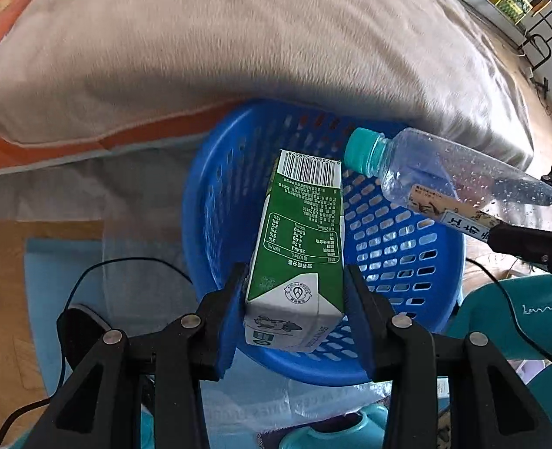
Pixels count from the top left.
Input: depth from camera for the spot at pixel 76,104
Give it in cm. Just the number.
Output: 13.4
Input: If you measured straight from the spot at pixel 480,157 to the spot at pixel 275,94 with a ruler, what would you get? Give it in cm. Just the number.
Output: 14.8
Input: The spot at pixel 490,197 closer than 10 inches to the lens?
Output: yes
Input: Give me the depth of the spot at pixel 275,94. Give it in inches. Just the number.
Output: 6.6
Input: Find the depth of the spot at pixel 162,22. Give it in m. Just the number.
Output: 0.126
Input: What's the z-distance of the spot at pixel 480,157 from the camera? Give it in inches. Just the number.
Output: 5.3
